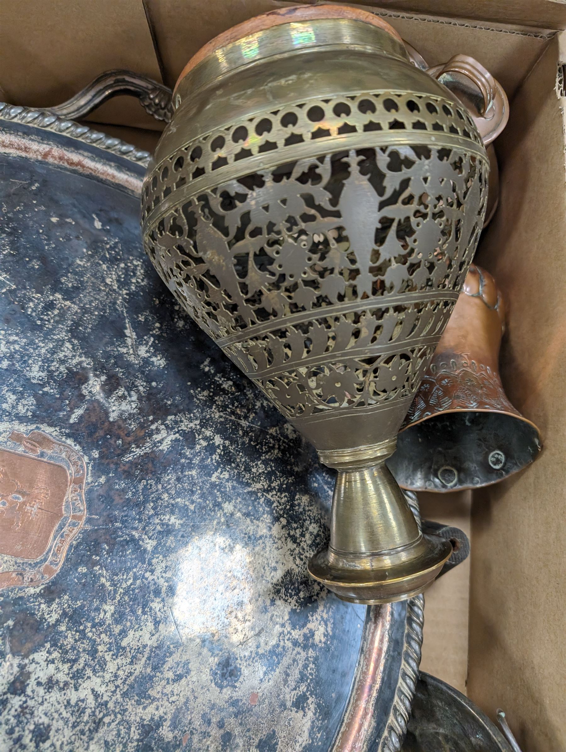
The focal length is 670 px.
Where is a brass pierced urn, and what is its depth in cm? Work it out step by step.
Pixel: (323, 249)
Opposite edges: (283, 10), (382, 601)
Apparent span = sqrt((382 - 283)^2 + (601 - 10)^2) = 599 px
True span ≈ 30.7 cm
Distance = focal length * true span / apparent span = 670 * 30.7 / 599 = 34.3 cm
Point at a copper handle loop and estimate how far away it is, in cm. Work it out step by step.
Pixel: (472, 74)
Opposite edges: (448, 62), (496, 95)
Apparent span = sqrt((496 - 448)^2 + (95 - 62)^2) = 58 px
True span ≈ 3.9 cm
Distance = focal length * true span / apparent span = 670 * 3.9 / 58 = 45.1 cm
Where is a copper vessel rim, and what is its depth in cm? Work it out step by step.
Pixel: (279, 21)
Opposite edges: (182, 70), (378, 16)
Apparent span = sqrt((378 - 182)^2 + (70 - 16)^2) = 203 px
True span ≈ 10.9 cm
Distance = focal length * true span / apparent span = 670 * 10.9 / 203 = 36.0 cm
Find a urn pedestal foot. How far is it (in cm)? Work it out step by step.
Pixel: (374, 533)
Opposite edges: (355, 449), (389, 602)
Apparent span = sqrt((389 - 355)^2 + (602 - 449)^2) = 157 px
True span ≈ 9.7 cm
Distance = focal length * true span / apparent span = 670 * 9.7 / 157 = 41.4 cm
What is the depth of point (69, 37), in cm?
52.2
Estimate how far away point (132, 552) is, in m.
0.41
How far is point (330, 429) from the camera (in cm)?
39.2
